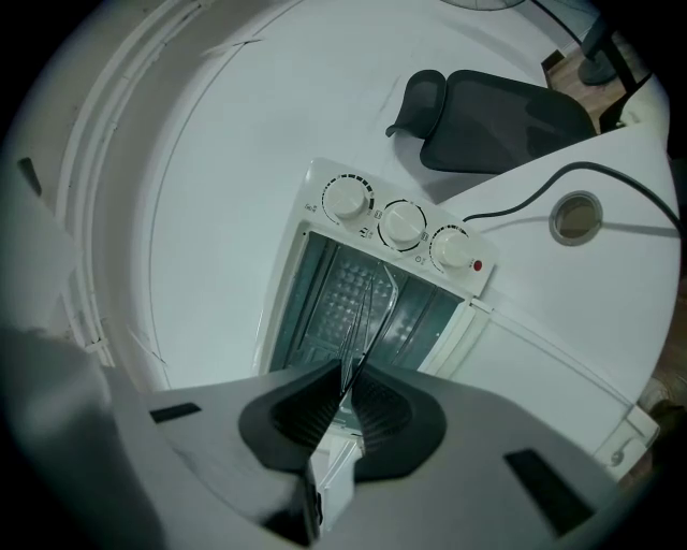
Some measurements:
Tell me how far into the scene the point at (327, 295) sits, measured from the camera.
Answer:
444 millimeters.
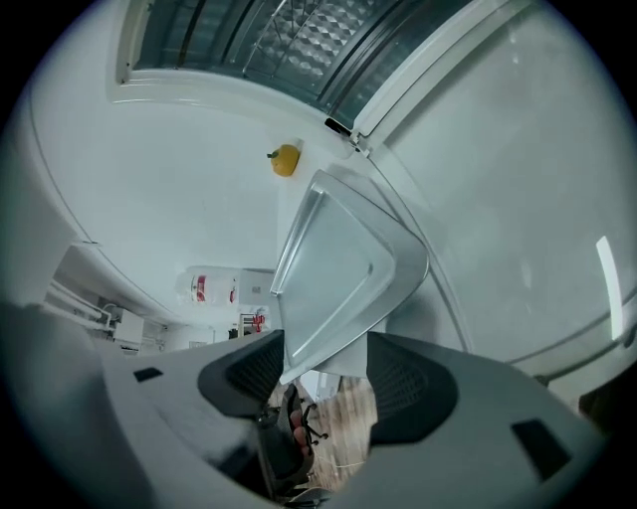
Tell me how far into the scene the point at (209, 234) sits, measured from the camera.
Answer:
711 millimeters.
